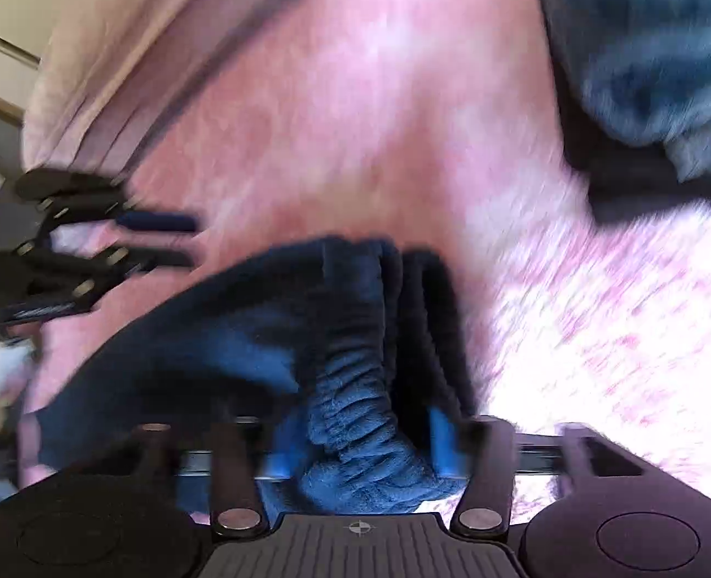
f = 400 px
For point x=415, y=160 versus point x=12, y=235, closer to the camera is point x=12, y=235.
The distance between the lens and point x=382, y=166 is 282 millimetres.
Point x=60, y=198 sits 207 millimetres from the camera.
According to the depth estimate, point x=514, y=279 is 202 millimetres from the camera.
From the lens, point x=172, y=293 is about 420 millimetres away.
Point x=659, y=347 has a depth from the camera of 144 millimetres.
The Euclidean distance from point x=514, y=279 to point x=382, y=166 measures 132 millimetres.
